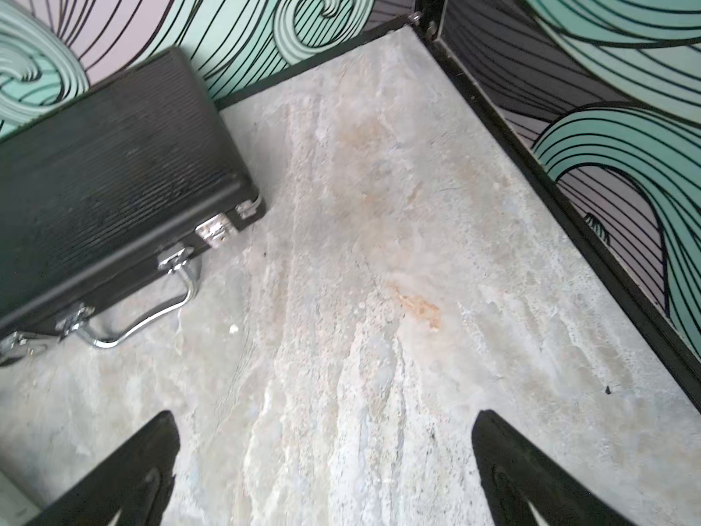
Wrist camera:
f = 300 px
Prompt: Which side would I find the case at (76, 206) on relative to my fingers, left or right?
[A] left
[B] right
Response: [A]

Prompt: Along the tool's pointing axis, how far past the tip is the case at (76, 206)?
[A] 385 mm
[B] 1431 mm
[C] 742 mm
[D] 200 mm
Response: [D]

